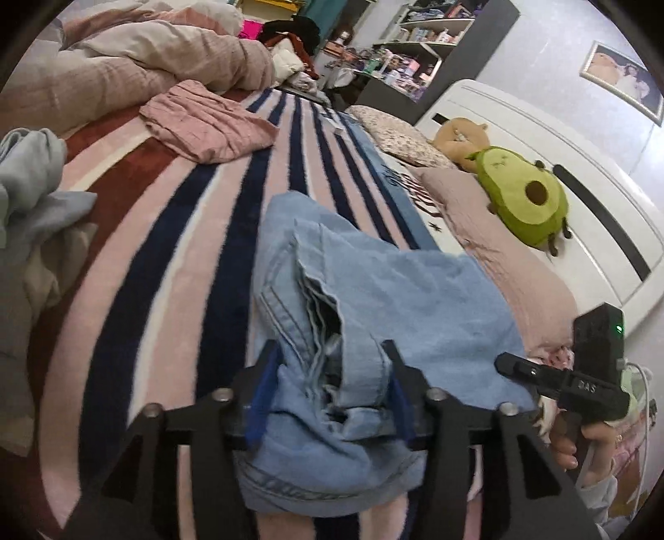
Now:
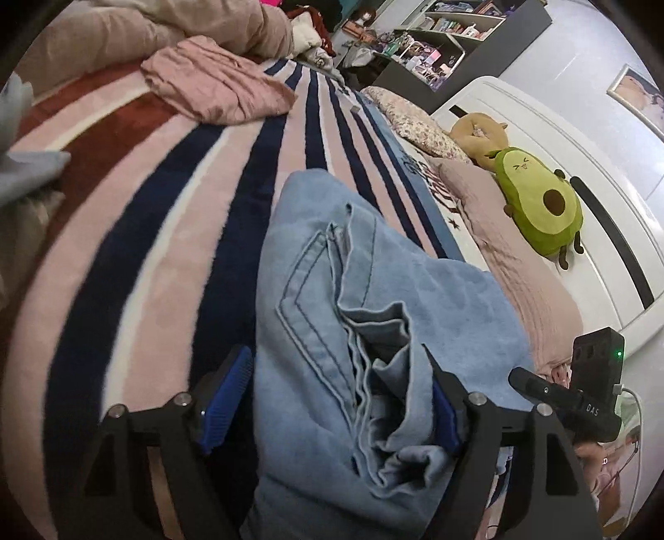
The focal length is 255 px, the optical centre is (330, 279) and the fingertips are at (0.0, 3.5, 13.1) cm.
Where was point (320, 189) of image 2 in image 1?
[292, 206]
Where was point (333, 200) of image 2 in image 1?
[304, 213]
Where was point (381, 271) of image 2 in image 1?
[332, 263]
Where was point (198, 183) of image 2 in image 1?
[200, 213]
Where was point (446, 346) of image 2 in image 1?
[412, 325]
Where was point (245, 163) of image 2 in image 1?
[237, 195]
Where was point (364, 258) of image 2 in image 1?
[315, 253]
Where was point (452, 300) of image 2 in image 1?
[416, 286]
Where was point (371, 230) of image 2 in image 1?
[317, 233]
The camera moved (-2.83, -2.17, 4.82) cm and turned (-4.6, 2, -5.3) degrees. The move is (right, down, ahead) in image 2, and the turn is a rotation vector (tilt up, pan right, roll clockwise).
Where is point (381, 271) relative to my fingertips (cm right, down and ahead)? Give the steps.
Same point in image 1: (332, 263)
Lens distortion: small
Corrected for the turn = (332, 263) rotated by (4.6, -2, 5.3) degrees = (326, 242)
Parallax in x = 326 − 381 = -55 px
Pixels from centre = 326 − 330 = -4 px
Depth = (focal length × move right − pixels from centre × move ahead) ÷ parallax = (255 × (-2.83) − (-4) × 4.82) ÷ (-55) = (-721.65 − (-19.28)) ÷ (-55) = -702.37 ÷ (-55) = 12.8 cm
Right of the camera = (x − centre x) × depth ÷ focal length = (381 − 330) × 12.8 ÷ 255 = 2.6 cm
Down from the camera = (y − centre y) × depth ÷ focal length = (271 − 279) × 12.8 ÷ 255 = -0.4 cm
From the fingertips = (right, down, depth) − fingertips = (2.6, -0.4, 12.8) − (0.0, 3.5, 13.1) = (2.6, -3.9, -0.3) cm
Would closing now pinch that exact spot? no
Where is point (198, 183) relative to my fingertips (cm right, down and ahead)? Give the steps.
Same point in image 1: (200, 213)
Lens distortion: too large to triangulate
Estimated depth ≈ 16.8 cm
Right of the camera ≈ -10.2 cm
Down from the camera ≈ -7.4 cm
From the fingertips = (right, down, depth) − fingertips = (-10.2, -7.4, 16.8) − (0.0, 3.5, 13.1) = (-10.2, -10.9, 3.7) cm
Would closing now pinch that exact spot? no
